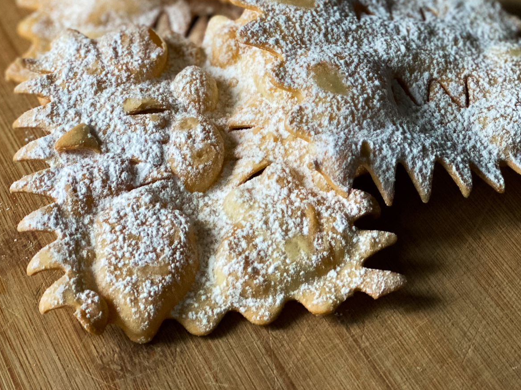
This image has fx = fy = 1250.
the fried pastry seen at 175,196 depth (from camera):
0.280 meters
